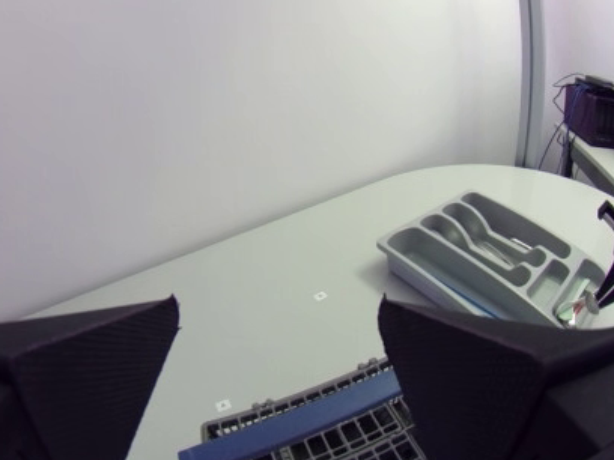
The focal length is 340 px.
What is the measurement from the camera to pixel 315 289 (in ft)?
1.837

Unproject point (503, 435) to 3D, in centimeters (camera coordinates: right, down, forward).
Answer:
(3.8, 3.9, 4.8)

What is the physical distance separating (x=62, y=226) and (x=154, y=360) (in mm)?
622

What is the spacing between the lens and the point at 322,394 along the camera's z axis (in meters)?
0.276

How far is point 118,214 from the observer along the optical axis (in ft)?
1.928

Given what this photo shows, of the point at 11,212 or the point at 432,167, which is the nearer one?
the point at 11,212

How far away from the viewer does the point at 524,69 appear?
728mm

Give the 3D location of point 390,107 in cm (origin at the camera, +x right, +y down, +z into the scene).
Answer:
(21.7, -30.9, 81.2)

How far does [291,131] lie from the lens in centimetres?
70.6

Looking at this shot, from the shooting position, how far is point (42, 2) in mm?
344

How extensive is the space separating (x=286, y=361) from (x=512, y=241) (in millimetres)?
476

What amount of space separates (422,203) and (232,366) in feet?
1.761

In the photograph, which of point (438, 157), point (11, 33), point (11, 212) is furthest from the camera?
point (438, 157)

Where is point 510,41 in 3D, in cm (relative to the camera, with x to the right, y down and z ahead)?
(77.2, -68.0, 95.4)

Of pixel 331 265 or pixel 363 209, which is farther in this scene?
pixel 363 209

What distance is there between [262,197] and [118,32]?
0.455m

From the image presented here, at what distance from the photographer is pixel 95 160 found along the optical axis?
1.717ft

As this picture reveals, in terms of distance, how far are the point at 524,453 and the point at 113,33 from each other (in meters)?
0.662

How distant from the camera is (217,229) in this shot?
28.15 inches

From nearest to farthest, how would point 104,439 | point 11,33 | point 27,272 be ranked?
1. point 104,439
2. point 11,33
3. point 27,272

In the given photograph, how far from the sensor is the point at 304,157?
75.0cm

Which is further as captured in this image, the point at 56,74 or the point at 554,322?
the point at 56,74

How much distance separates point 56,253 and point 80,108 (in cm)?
29.2
